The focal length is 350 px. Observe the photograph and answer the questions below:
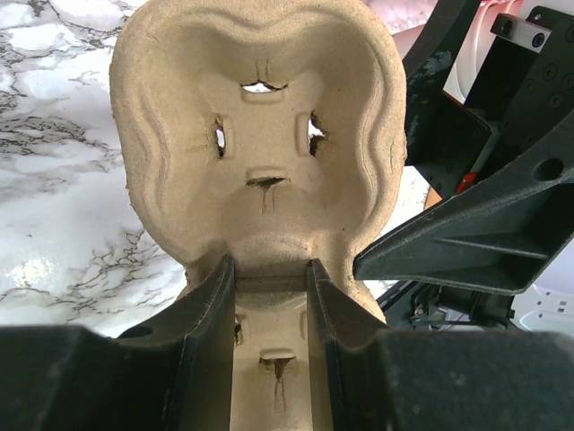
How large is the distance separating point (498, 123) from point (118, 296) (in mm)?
271

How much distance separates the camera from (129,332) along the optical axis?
0.228 feet

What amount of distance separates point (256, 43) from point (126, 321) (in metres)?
0.23

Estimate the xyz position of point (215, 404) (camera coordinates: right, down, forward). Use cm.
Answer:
(-1.7, 4.2, 8.0)

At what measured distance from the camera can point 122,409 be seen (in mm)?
44

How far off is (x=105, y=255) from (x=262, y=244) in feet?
0.53

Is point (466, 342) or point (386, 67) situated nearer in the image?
point (466, 342)

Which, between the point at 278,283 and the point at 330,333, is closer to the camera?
the point at 330,333

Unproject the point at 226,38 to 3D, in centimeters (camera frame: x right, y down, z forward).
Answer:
(-2.1, -6.1, 11.7)

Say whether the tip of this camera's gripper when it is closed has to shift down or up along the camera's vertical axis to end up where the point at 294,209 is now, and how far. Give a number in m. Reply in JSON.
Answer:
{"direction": "up", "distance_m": 0.023}

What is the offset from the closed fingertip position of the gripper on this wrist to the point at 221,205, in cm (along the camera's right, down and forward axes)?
(-2.3, -2.5, 0.5)

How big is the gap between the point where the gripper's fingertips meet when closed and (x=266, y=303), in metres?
0.02

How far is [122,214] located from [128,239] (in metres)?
0.02

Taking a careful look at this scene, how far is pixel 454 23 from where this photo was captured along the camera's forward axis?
6.89 inches

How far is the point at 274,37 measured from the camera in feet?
0.38

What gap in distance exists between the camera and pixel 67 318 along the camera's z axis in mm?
239

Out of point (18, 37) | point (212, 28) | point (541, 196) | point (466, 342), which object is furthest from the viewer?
point (18, 37)

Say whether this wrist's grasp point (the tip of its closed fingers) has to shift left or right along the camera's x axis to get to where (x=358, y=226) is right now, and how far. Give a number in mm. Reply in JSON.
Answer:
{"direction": "right", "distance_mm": 34}

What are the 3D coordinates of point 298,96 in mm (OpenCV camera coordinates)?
(4, -52, 148)

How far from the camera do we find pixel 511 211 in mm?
142

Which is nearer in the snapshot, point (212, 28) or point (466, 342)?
point (466, 342)

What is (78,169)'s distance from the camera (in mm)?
227

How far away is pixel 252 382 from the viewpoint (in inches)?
6.28

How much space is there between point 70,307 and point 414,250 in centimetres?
22.8

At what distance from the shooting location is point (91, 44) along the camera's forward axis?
219 mm

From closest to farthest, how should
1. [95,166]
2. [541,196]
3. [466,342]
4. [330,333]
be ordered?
[466,342] → [330,333] → [541,196] → [95,166]

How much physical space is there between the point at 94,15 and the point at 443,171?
0.24m
